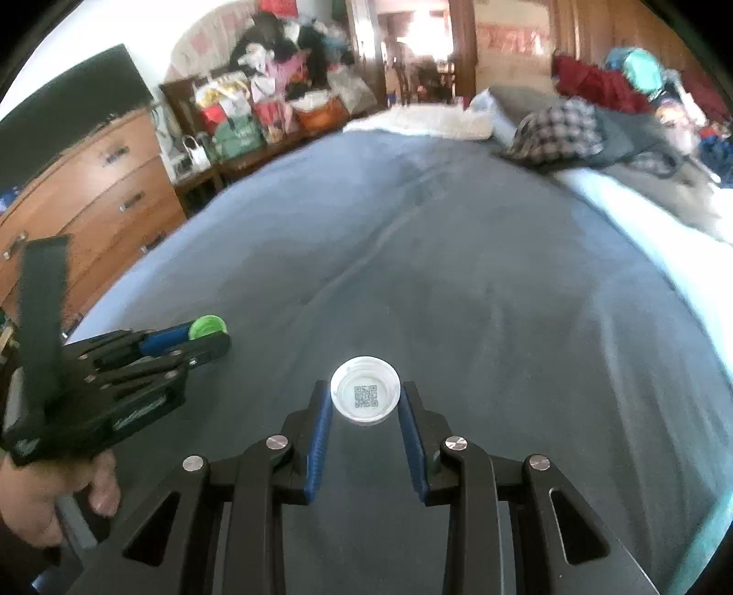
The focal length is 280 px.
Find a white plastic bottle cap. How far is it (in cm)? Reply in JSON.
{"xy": [365, 387], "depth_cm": 12.0}
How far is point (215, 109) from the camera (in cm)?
88.6
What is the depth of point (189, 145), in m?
0.872
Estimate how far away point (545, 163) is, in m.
0.414
